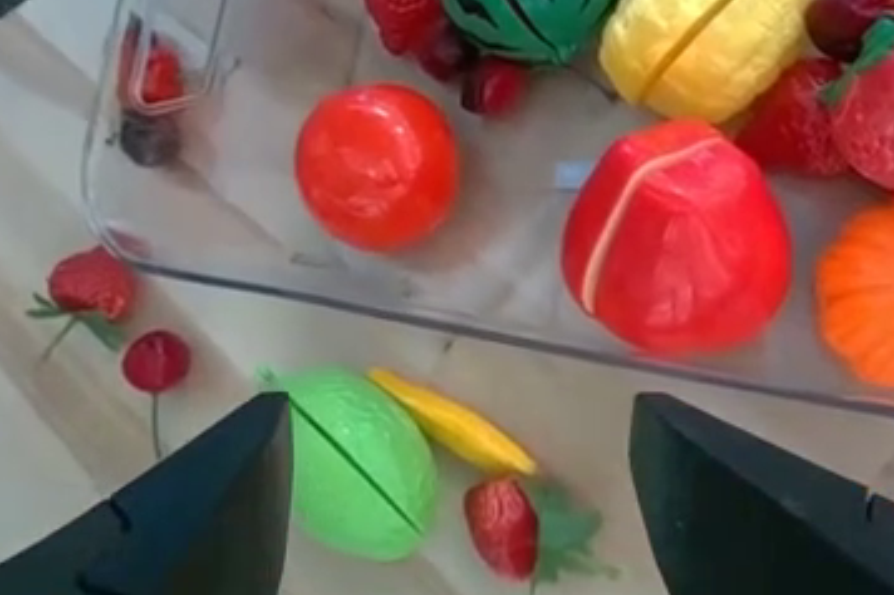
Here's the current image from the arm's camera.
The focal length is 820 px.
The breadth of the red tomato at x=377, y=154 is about 52 millimetres.
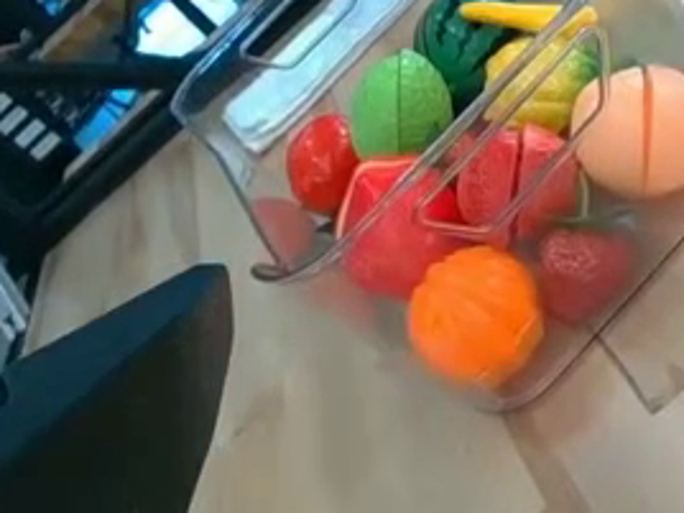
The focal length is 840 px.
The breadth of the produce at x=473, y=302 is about 44 millimetres.
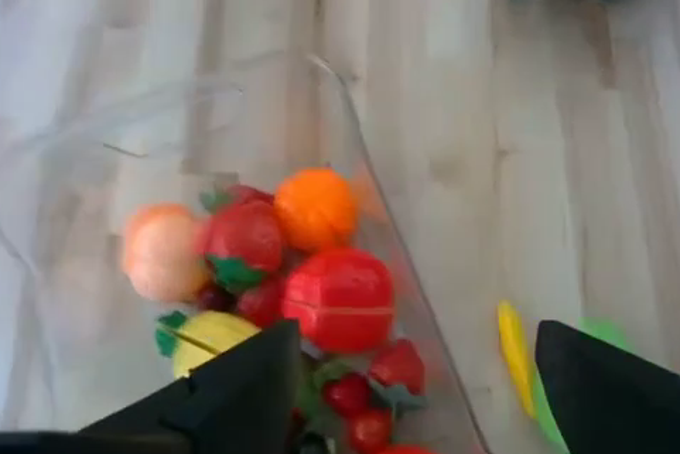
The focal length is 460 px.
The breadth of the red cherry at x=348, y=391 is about 23 millimetres.
